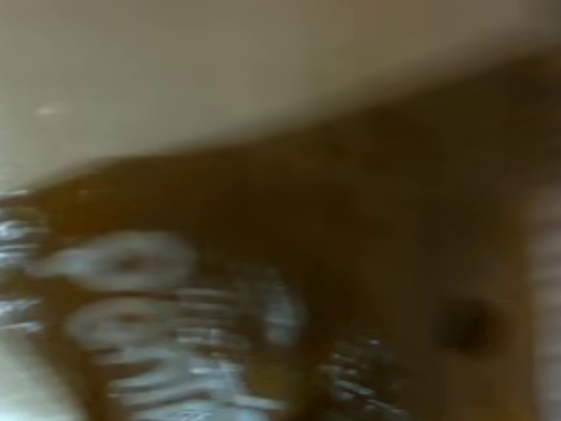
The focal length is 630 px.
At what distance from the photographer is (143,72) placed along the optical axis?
2.97 inches

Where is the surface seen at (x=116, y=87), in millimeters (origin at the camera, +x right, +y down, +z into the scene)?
(-20, -15, 76)

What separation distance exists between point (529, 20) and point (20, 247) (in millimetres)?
70

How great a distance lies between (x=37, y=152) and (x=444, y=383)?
66mm

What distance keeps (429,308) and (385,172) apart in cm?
2.1

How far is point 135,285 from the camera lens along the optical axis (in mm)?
87

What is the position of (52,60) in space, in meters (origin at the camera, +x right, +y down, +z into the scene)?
(-0.028, -0.018, 0.076)

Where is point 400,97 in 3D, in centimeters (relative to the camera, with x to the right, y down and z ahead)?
(1.3, -1.3, 7.5)

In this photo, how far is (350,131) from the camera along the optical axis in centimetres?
7.7

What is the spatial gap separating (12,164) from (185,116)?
0.083 ft

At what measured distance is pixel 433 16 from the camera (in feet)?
0.230

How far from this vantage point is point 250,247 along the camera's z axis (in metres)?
0.084

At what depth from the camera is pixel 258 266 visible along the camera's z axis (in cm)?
8.5

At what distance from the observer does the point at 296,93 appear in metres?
0.076

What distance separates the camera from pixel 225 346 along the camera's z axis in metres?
0.090

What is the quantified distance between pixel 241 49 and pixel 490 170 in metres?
0.033

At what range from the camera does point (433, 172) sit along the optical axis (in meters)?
0.078

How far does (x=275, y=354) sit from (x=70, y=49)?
50 millimetres
